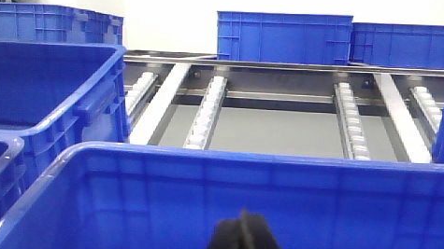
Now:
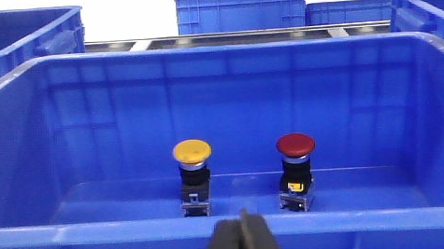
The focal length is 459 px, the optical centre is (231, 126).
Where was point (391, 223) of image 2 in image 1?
out of view
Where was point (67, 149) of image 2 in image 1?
[97, 231]
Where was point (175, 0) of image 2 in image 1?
[218, 12]
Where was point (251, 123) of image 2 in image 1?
[288, 232]
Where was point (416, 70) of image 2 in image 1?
out of view
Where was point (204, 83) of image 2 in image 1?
[244, 189]
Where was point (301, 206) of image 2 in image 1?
out of view
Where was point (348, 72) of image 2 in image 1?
[399, 199]
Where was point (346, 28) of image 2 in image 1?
[393, 74]
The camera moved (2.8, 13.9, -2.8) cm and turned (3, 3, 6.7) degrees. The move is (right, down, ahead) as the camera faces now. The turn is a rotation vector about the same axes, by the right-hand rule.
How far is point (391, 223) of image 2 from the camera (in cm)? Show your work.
Match in image 1: out of view, so can't triangulate
Estimated depth ≈ 20.7 cm
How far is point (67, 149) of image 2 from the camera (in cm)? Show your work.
Match in image 1: (97, 231)
Lens distortion: small
Without the rotation = (97, 231) rotated by (-3, -3, -6.7) degrees = (83, 275)
Shift in y = 275 - 149 = 126 px
Pixels from centre = 275 - 126 = 149 px
Depth = (focal length * move down - pixels from centre * move ahead) / shift = (459 * 13.9 - 149 * (-2.8)) / 126 = (6380.1 - (-417.2)) / 126 = 6797.3 / 126 = 53.9 cm
